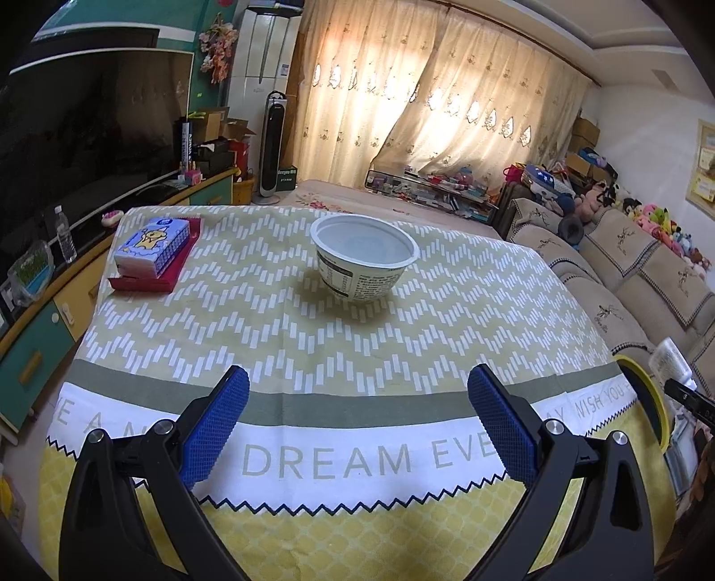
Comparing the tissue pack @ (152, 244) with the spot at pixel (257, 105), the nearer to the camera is the tissue pack @ (152, 244).
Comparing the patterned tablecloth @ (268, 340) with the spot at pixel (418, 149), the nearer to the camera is the patterned tablecloth @ (268, 340).
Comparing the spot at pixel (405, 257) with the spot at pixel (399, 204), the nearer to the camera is the spot at pixel (405, 257).
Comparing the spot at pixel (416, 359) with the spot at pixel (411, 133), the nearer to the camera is the spot at pixel (416, 359).
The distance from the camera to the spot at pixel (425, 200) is 232cm.
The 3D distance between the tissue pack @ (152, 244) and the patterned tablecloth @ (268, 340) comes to 15cm.
